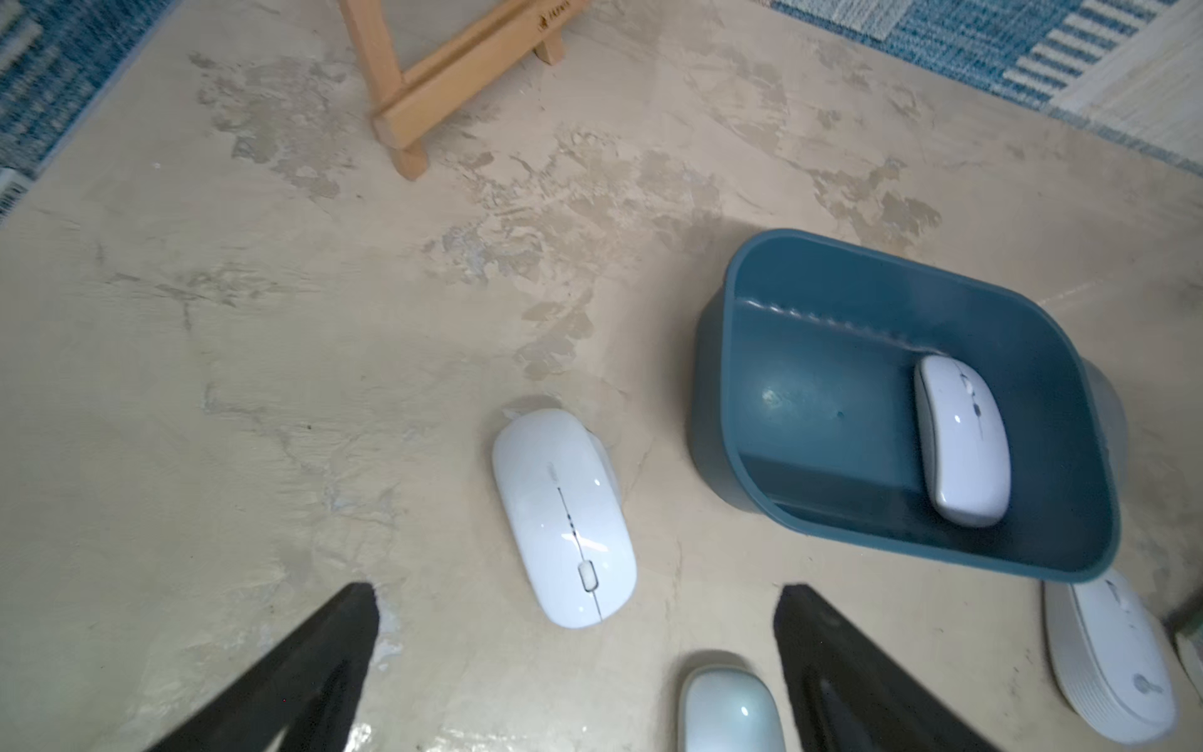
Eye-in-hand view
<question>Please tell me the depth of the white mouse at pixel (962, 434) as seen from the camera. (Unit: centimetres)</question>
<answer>I'd say 27.6 cm.</answer>
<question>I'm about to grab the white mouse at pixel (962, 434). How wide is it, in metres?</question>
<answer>Something like 0.056 m.</answer>
